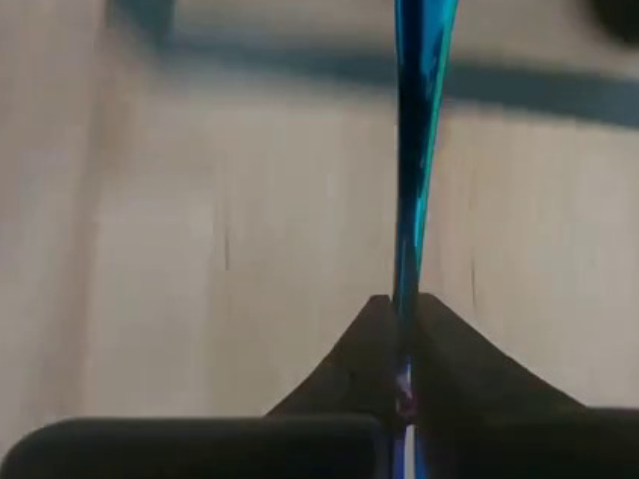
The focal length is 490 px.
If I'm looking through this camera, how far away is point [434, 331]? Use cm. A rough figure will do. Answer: Approximately 8 centimetres.
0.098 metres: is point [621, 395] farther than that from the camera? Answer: Yes.
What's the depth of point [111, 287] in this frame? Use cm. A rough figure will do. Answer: Approximately 18 centimetres.
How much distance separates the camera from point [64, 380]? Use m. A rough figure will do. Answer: Approximately 0.18 metres.
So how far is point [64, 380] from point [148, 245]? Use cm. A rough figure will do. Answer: Approximately 5 centimetres.
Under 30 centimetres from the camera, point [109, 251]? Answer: Yes.
